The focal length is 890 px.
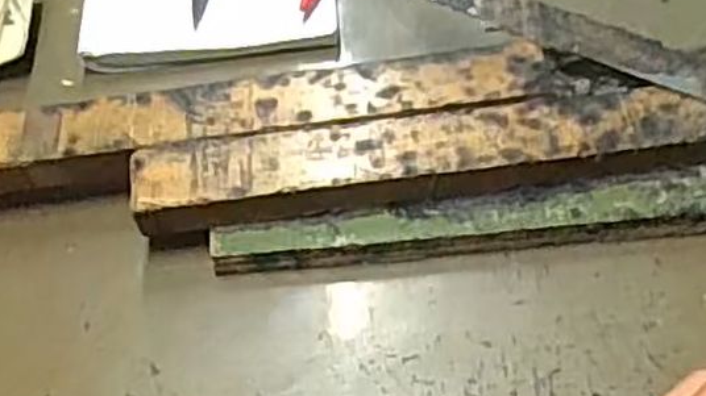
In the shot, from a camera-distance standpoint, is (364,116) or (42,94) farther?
(42,94)

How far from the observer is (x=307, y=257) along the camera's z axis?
1.417ft

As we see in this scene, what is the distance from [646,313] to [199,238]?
8.55 inches

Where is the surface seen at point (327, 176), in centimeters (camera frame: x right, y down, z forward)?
(-1.2, -1.0, 41.9)

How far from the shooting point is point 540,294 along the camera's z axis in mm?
422

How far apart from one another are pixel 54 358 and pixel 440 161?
20.5 cm

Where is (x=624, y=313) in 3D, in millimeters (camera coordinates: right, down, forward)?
(126, 54, 414)

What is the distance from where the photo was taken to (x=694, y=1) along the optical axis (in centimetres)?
52.1

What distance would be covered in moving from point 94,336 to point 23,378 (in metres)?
0.037

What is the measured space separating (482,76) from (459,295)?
11.0 cm

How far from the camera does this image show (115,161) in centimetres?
43.9

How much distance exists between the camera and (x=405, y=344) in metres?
0.412

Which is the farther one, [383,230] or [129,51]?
[129,51]

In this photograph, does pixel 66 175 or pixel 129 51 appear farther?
pixel 129 51

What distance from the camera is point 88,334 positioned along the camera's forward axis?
43.0cm

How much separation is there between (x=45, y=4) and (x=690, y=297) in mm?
410

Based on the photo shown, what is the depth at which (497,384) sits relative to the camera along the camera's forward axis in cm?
39.8

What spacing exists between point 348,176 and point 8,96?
0.226 m

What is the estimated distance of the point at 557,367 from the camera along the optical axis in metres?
0.400

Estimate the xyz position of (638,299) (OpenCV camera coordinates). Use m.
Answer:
(0.134, 0.047, 0.418)

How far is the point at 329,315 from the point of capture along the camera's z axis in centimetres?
42.2
